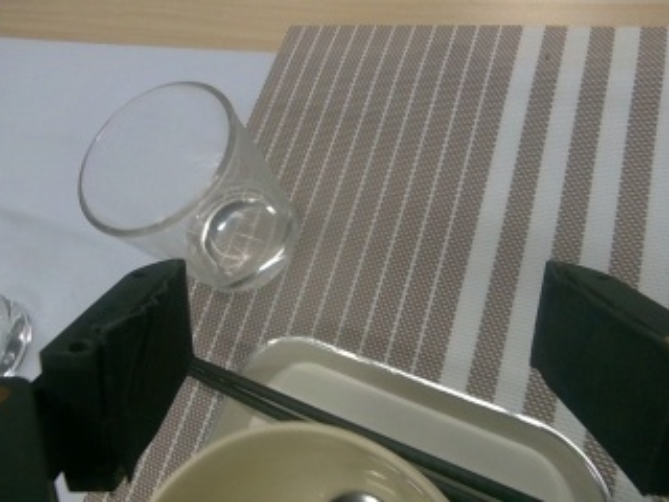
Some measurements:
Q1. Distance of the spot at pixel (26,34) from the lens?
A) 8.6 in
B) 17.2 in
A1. B

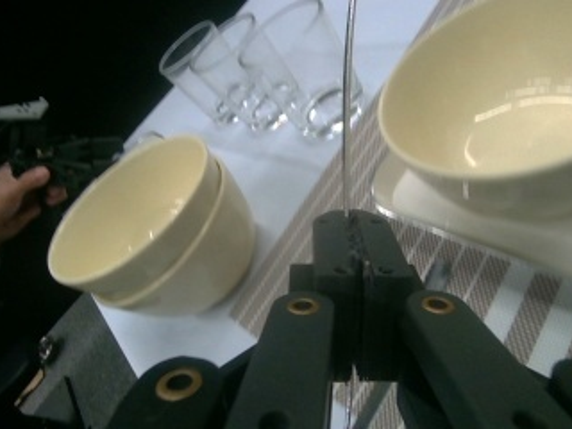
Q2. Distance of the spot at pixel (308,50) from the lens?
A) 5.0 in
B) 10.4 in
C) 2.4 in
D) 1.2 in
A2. B

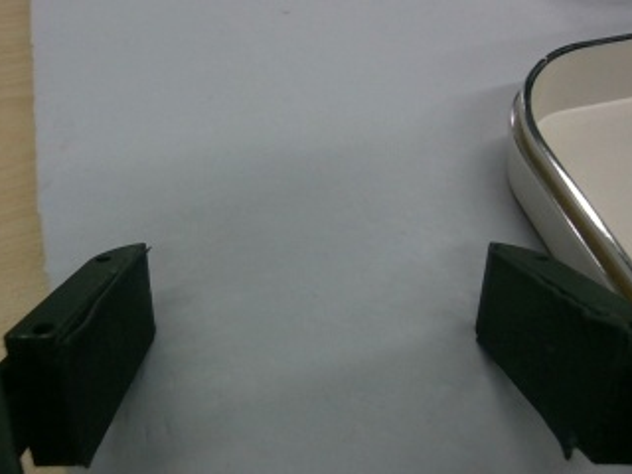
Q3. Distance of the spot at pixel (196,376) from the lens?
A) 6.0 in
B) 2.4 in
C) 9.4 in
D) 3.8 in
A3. D

